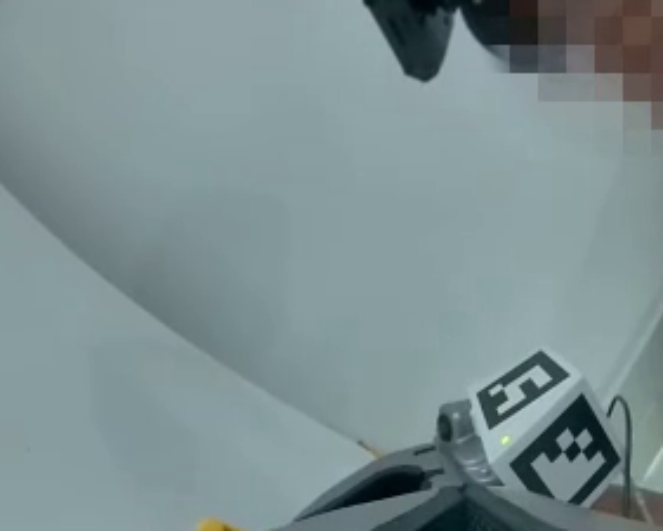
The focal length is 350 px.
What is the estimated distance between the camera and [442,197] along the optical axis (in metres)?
0.655

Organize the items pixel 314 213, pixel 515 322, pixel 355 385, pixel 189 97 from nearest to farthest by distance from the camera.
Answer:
pixel 189 97, pixel 314 213, pixel 355 385, pixel 515 322

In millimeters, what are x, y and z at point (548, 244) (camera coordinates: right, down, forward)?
(551, -68, 805)

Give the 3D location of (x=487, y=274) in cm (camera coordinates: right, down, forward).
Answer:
(34.5, 1.6, 74.5)

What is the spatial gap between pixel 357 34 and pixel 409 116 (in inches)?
6.30

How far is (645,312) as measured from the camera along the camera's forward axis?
1.226 meters

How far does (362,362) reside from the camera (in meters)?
0.674

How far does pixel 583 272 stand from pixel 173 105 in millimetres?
1092

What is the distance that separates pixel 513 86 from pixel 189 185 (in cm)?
63.2

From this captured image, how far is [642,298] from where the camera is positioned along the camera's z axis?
1.175 metres

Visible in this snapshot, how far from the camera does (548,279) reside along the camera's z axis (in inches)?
33.00

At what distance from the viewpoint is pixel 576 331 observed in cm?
97.4

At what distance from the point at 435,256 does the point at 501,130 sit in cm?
30.1

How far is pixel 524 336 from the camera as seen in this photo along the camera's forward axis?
860 millimetres

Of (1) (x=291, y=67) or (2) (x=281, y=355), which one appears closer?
(1) (x=291, y=67)

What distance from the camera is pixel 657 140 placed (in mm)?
904

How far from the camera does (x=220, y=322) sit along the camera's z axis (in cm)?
56.8

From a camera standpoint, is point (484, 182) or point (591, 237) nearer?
point (484, 182)

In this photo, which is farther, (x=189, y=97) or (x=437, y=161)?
(x=437, y=161)

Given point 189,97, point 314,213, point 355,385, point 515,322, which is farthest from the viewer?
point 515,322

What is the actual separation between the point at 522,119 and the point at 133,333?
783mm

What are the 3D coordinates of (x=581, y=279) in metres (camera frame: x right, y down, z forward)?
(0.755, 0.028, 0.910)

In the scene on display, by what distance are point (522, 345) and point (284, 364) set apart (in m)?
0.654
